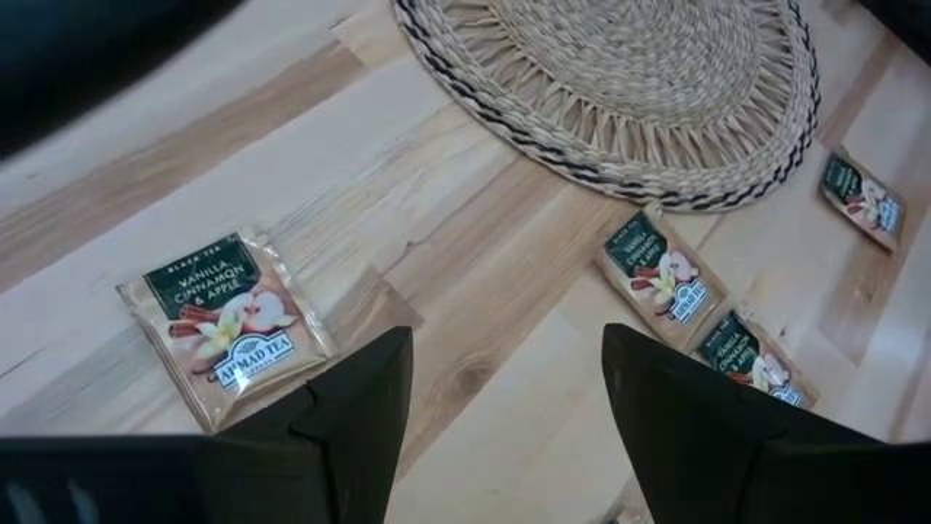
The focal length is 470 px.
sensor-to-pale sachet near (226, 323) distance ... 21.1 centimetres
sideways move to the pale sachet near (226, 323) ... 11.9 centimetres to the left
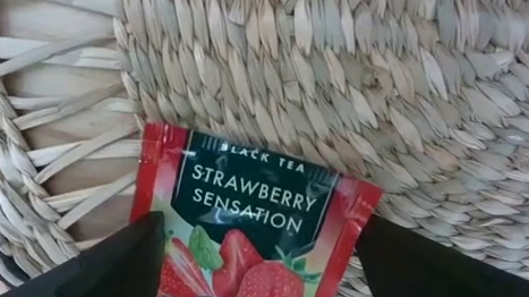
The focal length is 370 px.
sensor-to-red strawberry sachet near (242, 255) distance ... 9.2 centimetres
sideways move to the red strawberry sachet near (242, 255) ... 0.7 centimetres to the left
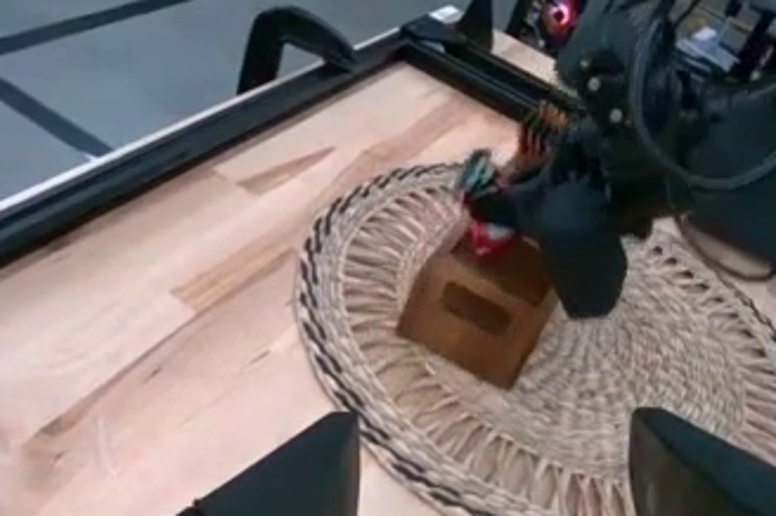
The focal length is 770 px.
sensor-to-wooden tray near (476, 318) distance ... 44.3 centimetres
